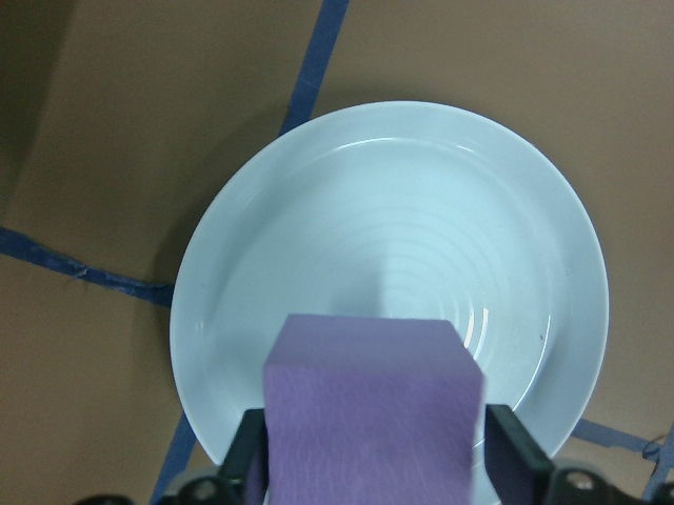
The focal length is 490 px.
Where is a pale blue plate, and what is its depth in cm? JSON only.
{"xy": [421, 253], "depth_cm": 21.6}
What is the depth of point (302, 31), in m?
0.201
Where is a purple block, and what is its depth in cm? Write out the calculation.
Position in the image: (370, 410)
Edge pixels: (264, 410), (481, 410)
Span in pixels = 481 - 264 = 217 px
Actual span ~ 6.0 cm
Distance = focal length * actual span / span in pixels = 490 * 6.0 / 217 = 13.5 cm
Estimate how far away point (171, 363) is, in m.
0.211
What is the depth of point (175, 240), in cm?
20.5
